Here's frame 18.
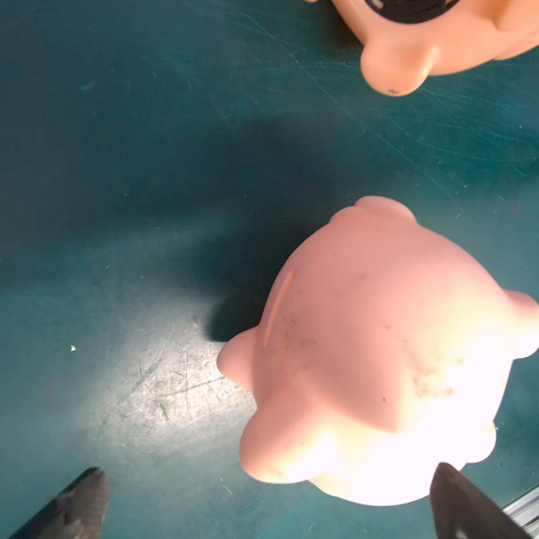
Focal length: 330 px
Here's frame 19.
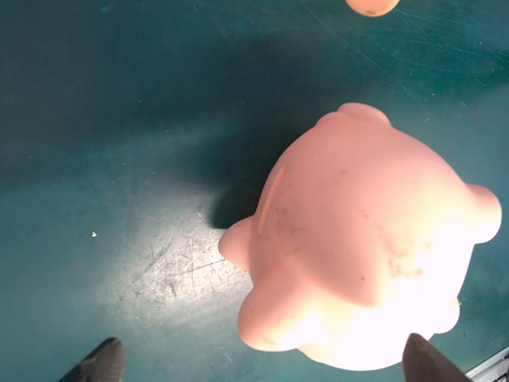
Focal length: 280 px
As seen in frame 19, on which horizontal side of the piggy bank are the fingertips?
left
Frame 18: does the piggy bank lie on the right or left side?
right
